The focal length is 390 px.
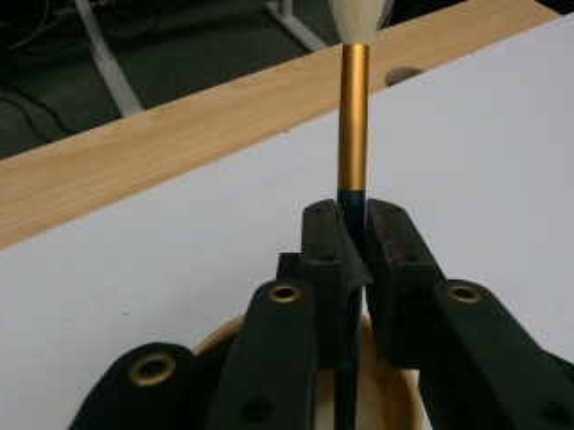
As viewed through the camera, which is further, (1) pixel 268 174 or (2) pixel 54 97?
(2) pixel 54 97

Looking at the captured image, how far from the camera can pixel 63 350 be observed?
200 millimetres

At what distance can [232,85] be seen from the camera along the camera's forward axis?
35.3 centimetres

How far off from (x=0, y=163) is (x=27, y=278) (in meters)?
0.124

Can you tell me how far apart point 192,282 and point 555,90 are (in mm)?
337

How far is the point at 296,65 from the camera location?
0.372m

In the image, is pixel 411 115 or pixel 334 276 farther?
pixel 411 115

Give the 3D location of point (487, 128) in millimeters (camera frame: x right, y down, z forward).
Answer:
(158, -69, 296)

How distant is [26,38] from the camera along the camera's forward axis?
1.591m

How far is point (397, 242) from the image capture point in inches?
3.41

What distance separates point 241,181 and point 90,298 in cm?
11.1

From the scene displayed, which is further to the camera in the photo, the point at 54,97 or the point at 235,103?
the point at 54,97

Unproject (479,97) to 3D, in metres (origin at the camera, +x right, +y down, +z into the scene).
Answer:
(0.162, -0.099, 0.316)

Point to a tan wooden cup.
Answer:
(381, 396)

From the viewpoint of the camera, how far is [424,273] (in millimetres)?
78

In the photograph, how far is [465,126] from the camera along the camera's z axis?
0.296 m

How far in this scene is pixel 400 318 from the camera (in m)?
0.080

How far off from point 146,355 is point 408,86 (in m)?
0.315

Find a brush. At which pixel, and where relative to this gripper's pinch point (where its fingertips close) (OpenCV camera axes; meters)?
(354, 126), offset (0.000, -0.030, -0.015)
